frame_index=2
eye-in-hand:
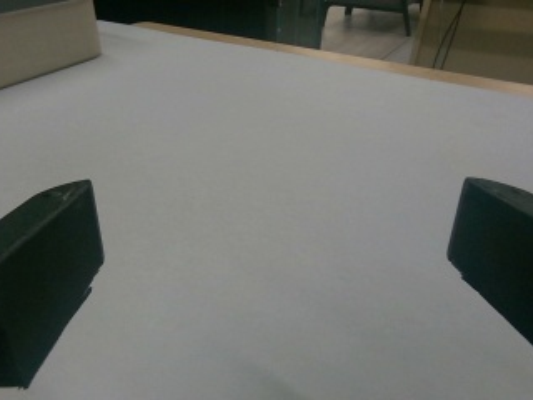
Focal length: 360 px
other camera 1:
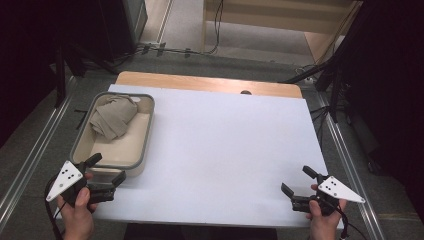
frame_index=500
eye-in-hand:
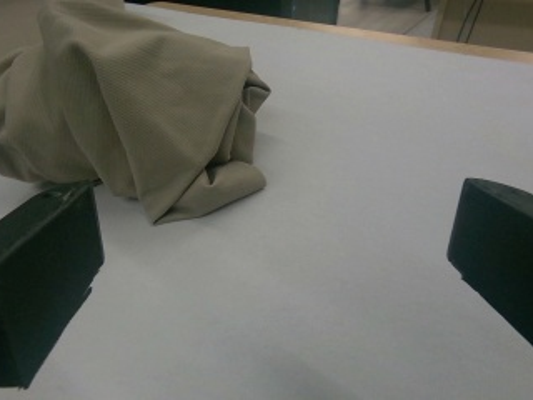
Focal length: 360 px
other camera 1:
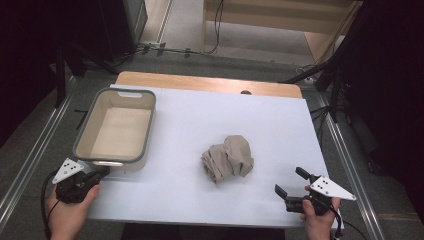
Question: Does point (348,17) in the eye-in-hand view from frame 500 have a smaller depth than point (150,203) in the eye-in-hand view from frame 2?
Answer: No.

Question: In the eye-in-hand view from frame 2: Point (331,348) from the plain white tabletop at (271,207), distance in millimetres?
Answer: 100

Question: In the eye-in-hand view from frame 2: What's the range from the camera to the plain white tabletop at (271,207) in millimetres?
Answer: 235

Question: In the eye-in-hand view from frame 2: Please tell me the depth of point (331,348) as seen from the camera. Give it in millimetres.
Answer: 158

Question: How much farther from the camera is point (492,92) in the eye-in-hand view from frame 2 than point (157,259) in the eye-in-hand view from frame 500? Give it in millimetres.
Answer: 197

